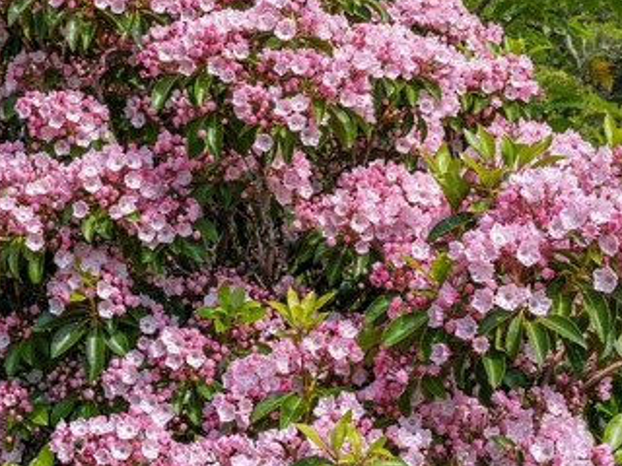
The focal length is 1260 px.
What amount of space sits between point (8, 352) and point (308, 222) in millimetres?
682

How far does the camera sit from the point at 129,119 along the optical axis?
115 inches

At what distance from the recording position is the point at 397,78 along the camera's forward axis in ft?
8.94

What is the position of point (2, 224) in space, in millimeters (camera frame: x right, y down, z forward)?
(-620, -18, 2639)

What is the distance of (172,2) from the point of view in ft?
9.45

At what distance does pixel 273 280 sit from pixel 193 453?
660mm

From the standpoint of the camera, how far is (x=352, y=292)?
291 cm

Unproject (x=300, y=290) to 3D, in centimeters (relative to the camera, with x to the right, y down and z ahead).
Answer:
(-2, 13, 290)

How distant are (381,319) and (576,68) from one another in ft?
30.6

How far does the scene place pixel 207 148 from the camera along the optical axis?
2695mm

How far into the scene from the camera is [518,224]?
7.30ft

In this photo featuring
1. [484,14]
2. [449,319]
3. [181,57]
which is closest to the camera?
[449,319]

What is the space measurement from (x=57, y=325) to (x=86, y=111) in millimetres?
476

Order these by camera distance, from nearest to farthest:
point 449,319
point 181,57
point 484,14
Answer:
point 449,319
point 181,57
point 484,14

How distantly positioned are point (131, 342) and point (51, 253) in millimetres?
292

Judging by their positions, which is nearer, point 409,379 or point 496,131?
point 409,379

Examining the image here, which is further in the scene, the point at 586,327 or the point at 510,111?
the point at 510,111

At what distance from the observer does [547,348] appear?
85.3 inches

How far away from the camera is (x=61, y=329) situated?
2.65 metres

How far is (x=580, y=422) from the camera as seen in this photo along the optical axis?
236cm

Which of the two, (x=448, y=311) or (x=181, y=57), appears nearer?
(x=448, y=311)

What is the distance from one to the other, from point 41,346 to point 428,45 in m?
1.04

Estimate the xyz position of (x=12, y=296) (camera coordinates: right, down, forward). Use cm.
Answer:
(-65, 14, 285)
